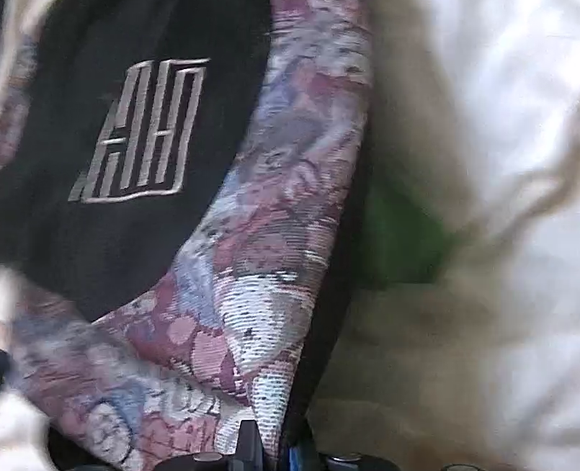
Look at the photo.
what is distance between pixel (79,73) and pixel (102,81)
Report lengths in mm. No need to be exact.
38 millimetres.
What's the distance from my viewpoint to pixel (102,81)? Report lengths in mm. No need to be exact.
374 millimetres.
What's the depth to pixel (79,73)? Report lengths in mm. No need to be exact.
395 millimetres.
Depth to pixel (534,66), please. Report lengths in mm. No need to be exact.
204 millimetres.
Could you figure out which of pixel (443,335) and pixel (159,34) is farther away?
Pixel (159,34).
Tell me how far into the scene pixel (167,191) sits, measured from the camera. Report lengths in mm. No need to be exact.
282 millimetres.
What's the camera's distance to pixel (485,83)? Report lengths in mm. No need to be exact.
216 millimetres.
